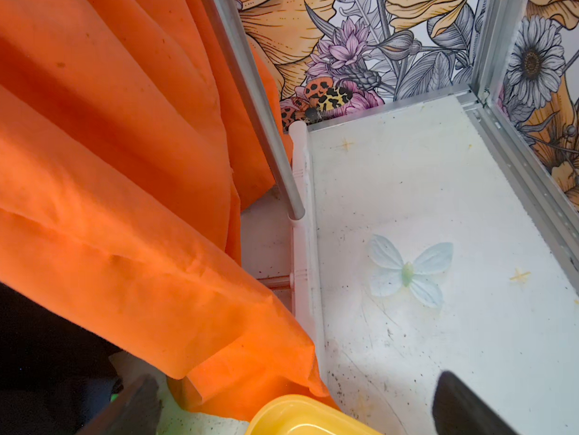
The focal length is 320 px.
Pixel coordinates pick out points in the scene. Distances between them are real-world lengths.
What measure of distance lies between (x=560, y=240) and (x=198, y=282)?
1.424ft

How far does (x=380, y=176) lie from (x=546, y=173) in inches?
9.75

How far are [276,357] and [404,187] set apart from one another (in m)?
0.292

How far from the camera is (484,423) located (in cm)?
7.1

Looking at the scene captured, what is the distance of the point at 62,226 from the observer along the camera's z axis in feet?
0.439

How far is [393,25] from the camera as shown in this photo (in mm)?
487

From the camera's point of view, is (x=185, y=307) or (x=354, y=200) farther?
(x=354, y=200)

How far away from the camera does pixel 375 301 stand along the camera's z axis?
0.392m

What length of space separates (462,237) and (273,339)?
279mm

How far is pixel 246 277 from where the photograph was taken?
0.695ft

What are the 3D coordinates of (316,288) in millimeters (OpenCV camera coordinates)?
(34, 83, 399)

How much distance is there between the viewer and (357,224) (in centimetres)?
45.4

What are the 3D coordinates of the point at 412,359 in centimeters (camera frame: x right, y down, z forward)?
(13.5, 14.5, 35.0)

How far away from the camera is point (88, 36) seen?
0.158 meters

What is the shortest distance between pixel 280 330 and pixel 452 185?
1.088 feet

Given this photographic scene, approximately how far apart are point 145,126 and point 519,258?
1.369 feet

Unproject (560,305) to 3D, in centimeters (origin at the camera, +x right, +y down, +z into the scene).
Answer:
(29.3, 8.9, 33.9)

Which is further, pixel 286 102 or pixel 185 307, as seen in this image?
pixel 286 102

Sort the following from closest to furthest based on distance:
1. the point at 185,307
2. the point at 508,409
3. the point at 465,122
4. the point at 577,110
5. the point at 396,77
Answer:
the point at 185,307
the point at 508,409
the point at 577,110
the point at 465,122
the point at 396,77

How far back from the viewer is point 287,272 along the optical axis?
440mm

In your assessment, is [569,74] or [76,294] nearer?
[76,294]

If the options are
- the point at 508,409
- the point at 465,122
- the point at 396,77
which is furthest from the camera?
the point at 396,77

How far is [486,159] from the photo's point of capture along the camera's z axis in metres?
0.453
